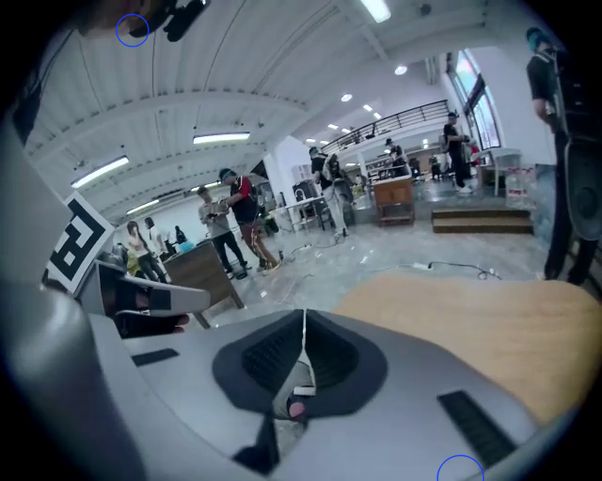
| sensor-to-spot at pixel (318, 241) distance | 2.6 metres |
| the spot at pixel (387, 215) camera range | 2.4 metres |
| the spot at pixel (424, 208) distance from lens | 1.9 metres |
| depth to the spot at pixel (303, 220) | 3.8 metres |
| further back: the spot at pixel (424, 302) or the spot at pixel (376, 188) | the spot at pixel (376, 188) |
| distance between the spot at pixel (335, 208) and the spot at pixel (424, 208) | 1.5 metres |
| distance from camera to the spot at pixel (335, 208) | 2.3 metres |
